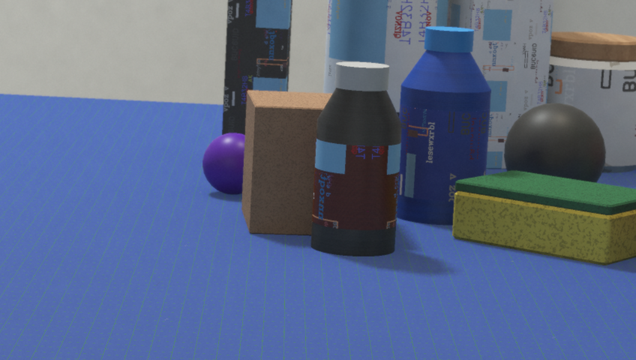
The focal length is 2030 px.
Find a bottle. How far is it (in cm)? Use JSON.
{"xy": [357, 165], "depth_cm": 112.2}
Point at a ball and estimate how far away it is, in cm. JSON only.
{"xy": [225, 163], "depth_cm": 129.3}
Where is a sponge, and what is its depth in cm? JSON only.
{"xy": [547, 216], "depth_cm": 115.7}
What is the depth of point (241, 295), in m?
1.017
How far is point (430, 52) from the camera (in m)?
1.246
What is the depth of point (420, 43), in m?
1.461
